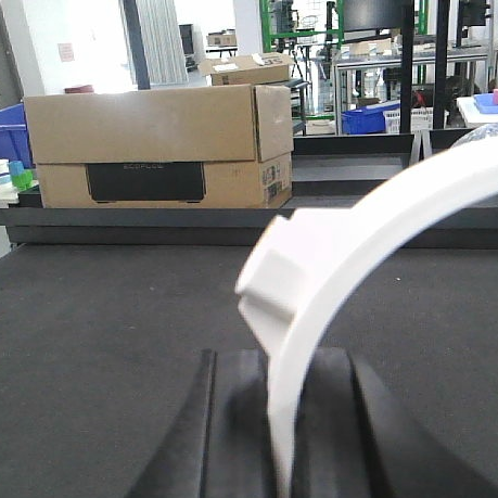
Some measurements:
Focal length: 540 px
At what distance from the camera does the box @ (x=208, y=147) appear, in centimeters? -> 97.3
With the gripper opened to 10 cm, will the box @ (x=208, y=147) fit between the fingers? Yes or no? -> no
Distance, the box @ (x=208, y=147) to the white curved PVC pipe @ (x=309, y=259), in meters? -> 0.908
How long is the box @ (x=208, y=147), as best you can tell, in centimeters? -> 51.1
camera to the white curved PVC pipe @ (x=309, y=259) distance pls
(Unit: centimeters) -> 9.2
